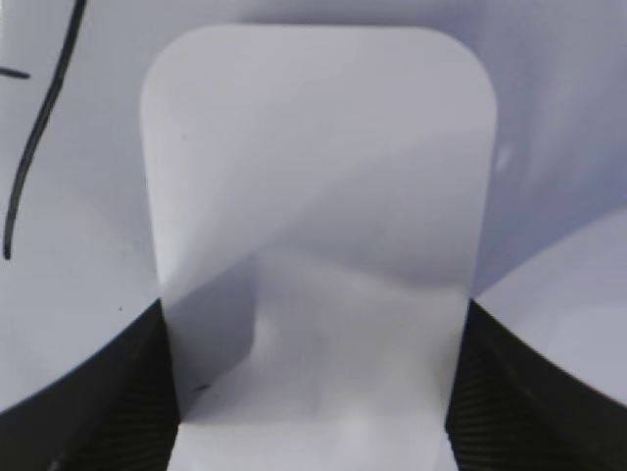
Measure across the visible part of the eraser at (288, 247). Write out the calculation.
True size ≈ 6.5 cm
Edge pixels: (155, 247), (476, 247)
Size in pixels = 476 − 155 = 321 px
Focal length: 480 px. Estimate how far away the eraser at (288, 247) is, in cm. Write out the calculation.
Distance from the camera = focal length × true size / size in pixels = 480 × 6.5 / 321 = 9.7 cm
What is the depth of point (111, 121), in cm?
11.7
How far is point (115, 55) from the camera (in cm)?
11.0
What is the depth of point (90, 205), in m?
0.126
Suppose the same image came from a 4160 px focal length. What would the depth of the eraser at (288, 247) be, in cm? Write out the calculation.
Distance from the camera = focal length × true size / size in pixels = 4160 × 6.5 / 321 = 84.2 cm
